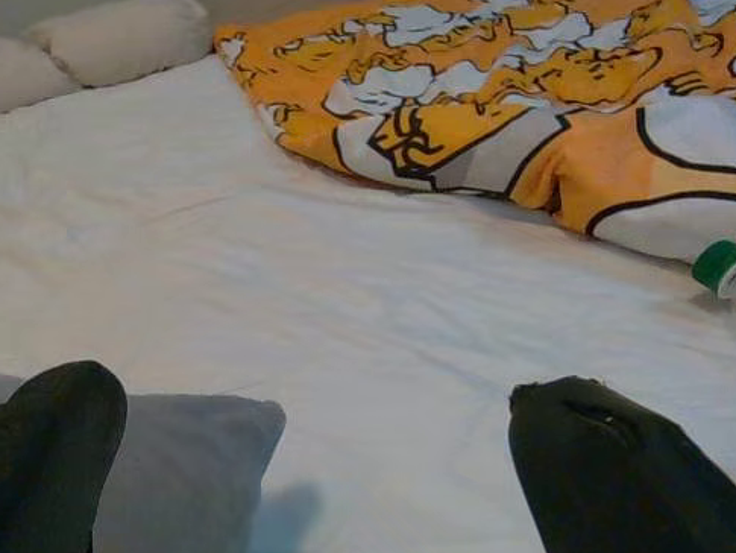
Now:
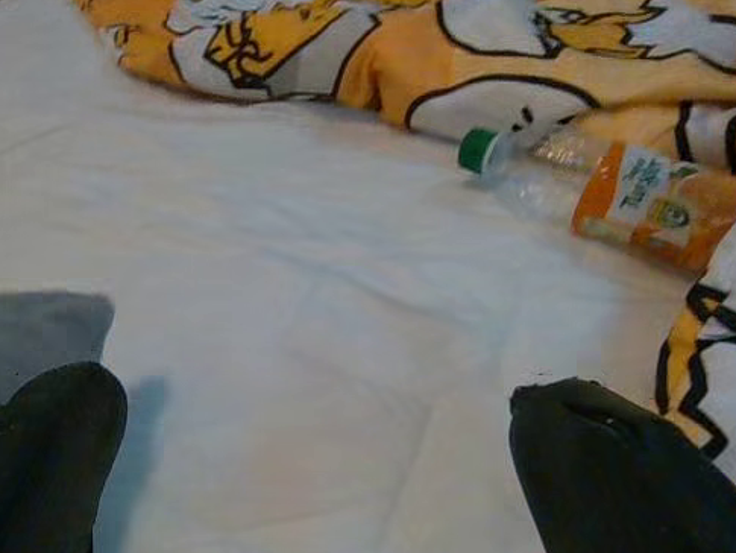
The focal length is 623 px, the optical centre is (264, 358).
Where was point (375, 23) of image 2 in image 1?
[563, 125]
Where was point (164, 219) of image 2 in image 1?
[319, 308]
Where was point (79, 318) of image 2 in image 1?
[256, 431]
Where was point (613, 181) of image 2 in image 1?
out of view
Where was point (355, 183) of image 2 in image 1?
[530, 291]
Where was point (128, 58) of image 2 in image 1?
[287, 136]
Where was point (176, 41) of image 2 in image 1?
[341, 126]
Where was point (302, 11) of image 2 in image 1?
[476, 105]
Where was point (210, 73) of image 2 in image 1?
[372, 159]
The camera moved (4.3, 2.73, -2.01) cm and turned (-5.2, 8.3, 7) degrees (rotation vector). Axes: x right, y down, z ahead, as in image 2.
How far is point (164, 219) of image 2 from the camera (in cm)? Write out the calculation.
Match in image 1: (319, 308)
Lens distortion: small
With the camera's turn undone = (319, 308) rotated by (5.2, -8.3, -7) degrees = (219, 250)
Parallax in x = 219 - 164 = 55 px
Pixels from centre = 219 - 264 = -45 px
Depth = (focal length * move right - pixels from centre * move ahead) / parallax = (623 * 4.3 - (-45) * (-2.01)) / 55 = (2678.9 - 90.45) / 55 = 2588.45 / 55 = 47.1 cm
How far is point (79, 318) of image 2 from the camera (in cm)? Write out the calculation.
Match in image 1: (256, 431)
Lens distortion: small
With the camera's turn undone = (256, 431) rotated by (5.2, -8.3, -7) degrees = (171, 381)
Parallax in x = 171 - 79 = 92 px
Pixels from centre = 171 - 264 = -93 px
Depth = (focal length * move right - pixels from centre * move ahead) / parallax = (623 * 4.3 - (-93) * (-2.01)) / 92 = (2678.9 - 186.93) / 92 = 2491.97 / 92 = 27.1 cm
